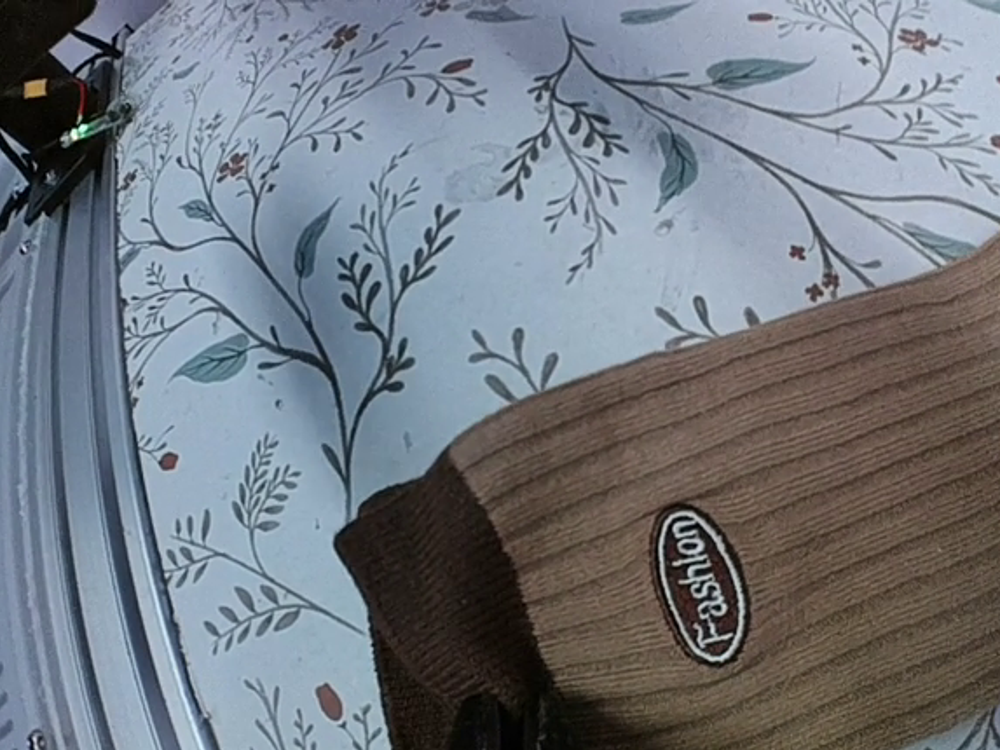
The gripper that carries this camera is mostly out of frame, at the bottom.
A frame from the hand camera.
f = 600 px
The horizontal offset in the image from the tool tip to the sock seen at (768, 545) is 4.0 centimeters to the right.
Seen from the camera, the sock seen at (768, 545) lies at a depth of 8.6 centimeters.
